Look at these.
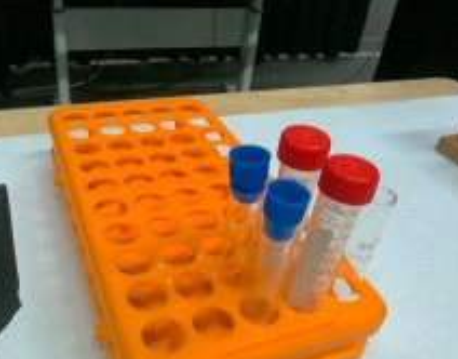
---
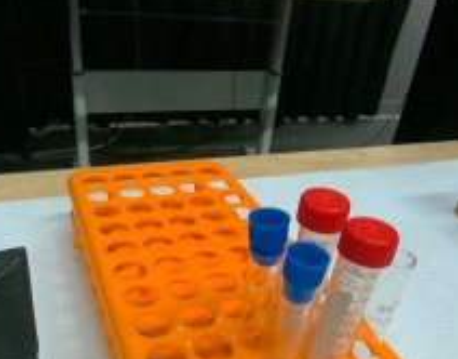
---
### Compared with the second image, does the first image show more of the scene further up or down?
down

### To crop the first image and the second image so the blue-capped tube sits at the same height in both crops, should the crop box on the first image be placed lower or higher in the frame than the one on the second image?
higher

